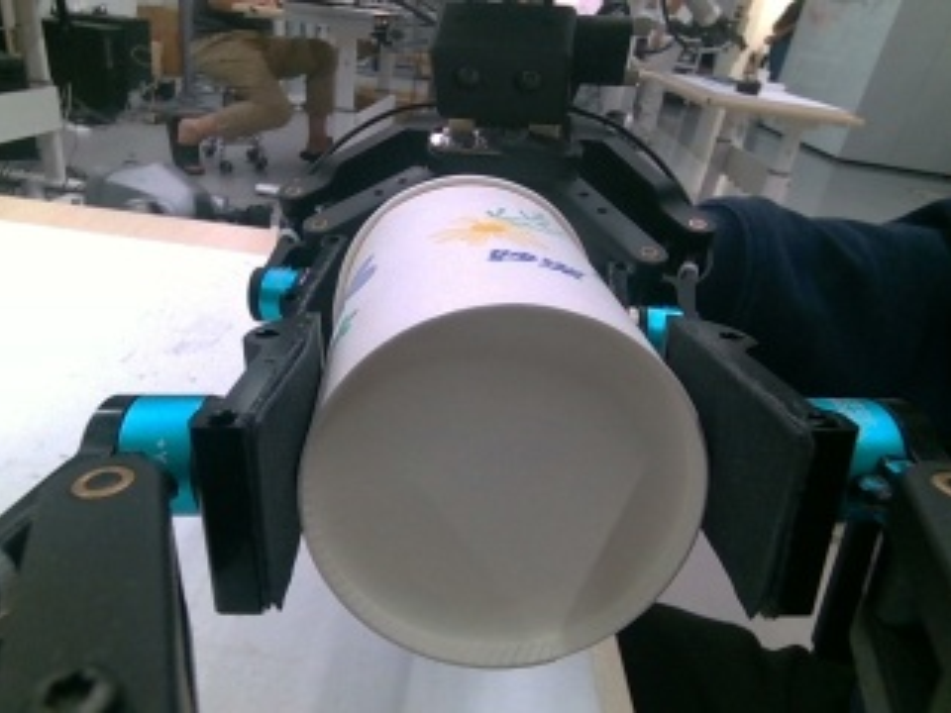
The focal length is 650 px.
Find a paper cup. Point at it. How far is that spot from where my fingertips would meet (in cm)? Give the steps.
Where the fingertips would meet: at (489, 399), depth: about 11.4 cm
Paper cup: at (500, 488), depth: about 8.2 cm
Forward = object depth - fingertip depth = 8.2 - 11.4 = -3.2 cm
Right of the fingertips: about -0.1 cm
Down from the fingertips: about 0.9 cm
Total distance = sqrt(forward^2 + right^2 + down^2) = sqrt((-3.2)^2 + (-0.1)^2 + 0.9^2) = 3.3 cm
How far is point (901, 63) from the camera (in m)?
4.22
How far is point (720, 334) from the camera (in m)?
0.10
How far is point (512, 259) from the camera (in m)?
0.09
